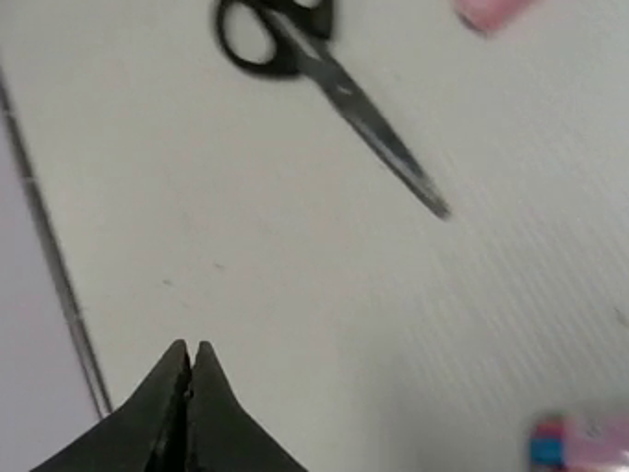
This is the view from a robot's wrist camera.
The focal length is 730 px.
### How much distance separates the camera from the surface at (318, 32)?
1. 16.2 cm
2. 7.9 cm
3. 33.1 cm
3. 33.1 cm

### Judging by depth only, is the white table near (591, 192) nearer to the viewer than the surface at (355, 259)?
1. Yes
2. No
1. Yes

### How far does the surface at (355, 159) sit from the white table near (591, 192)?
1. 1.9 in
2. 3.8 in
2. 3.8 in

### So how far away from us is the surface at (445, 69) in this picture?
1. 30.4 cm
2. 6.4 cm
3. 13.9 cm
1. 30.4 cm

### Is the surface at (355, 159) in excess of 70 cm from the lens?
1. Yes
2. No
2. No

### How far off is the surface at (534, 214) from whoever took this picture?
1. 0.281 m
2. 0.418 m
1. 0.281 m

